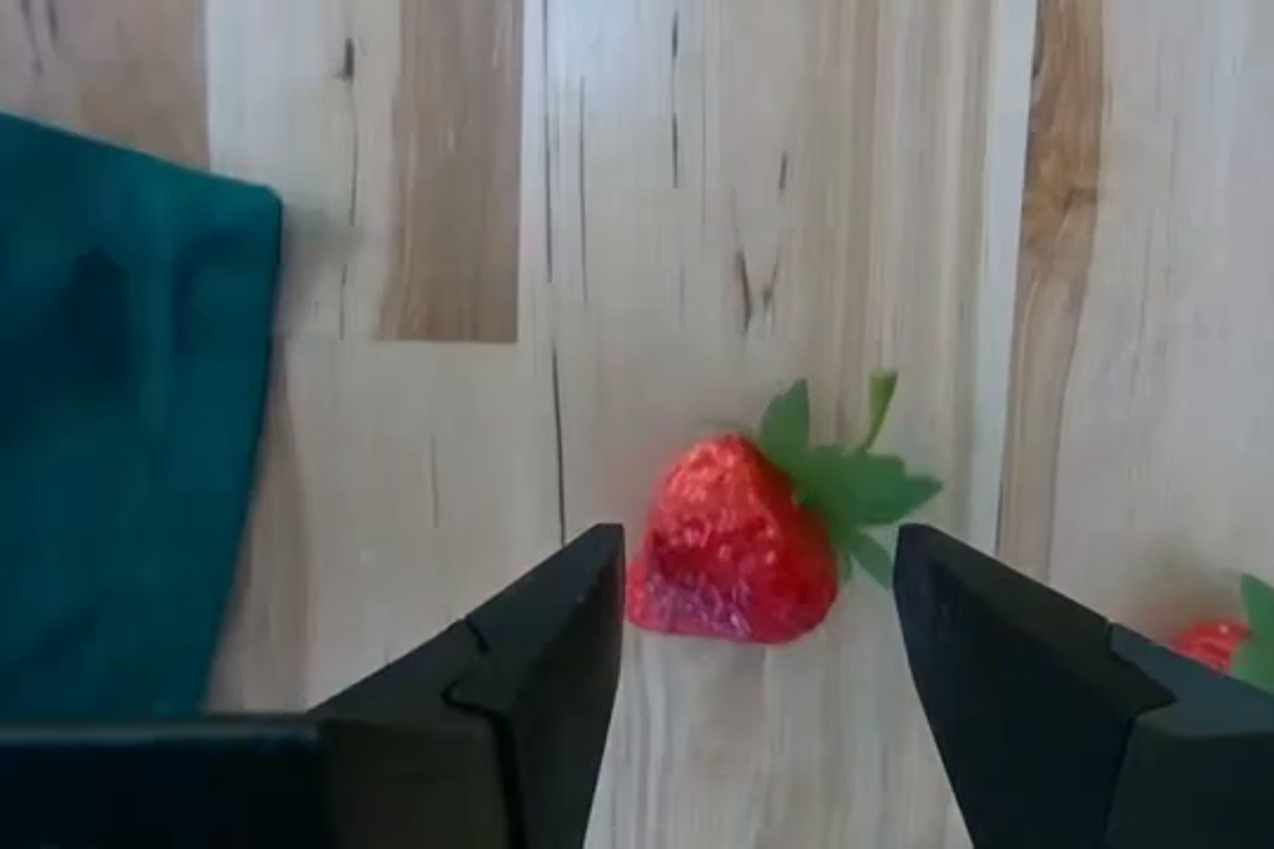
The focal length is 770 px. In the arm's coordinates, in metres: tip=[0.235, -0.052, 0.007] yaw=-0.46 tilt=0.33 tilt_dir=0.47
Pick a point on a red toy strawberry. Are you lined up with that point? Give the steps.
Red toy strawberry: at (741, 536)
Where the gripper would land: (771, 559)
Gap right in the image ≈ -0.004 m
Gap up in the image ≈ 0.004 m
Image right, in the arm's axes = (cos(yaw), sin(yaw)) = (cos(-0.46), sin(-0.46)) = (0.896, -0.444)
Image up, in the arm's axes = (-sin(yaw), cos(yaw)) = (0.444, 0.896)
Move = gap right · image right + gap up · image up = -0.004 · (0.896, -0.444) + 0.004 · (0.444, 0.896) = (-0.002, 0.005) m
Target = tip + move = (0.235, -0.052) + (-0.002, 0.005) = (0.233, -0.047) m
Length of the move = √((-0.002)² + 0.005²) = 0.005 m
Lined up (within 0.02 m)? 0.005 < 0.02, so yes
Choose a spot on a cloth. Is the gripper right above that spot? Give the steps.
Cloth: at (90, 402)
Where the gripper would land: (771, 559)
Gap right in the image ≈ -0.094 m
Gap up in the image ≈ 0.024 m
Image right, in the arm's axes = (cos(yaw), sin(yaw)) = (cos(-0.46), sin(-0.46)) = (0.896, -0.444)
Image up, in the arm's axes = (-sin(yaw), cos(yaw)) = (0.444, 0.896)
Move = gap right · image right + gap up · image up = -0.094 · (0.896, -0.444) + 0.024 · (0.444, 0.896) = (-0.074, 0.063) m
Target = tip + move = (0.235, -0.052) + (-0.074, 0.063) = (0.161, 0.011) m
Length of the move = √((-0.074)² + 0.063²) = 0.097 m
Lined up (within 0.02 m)? 0.097 ≥ 0.02, so no
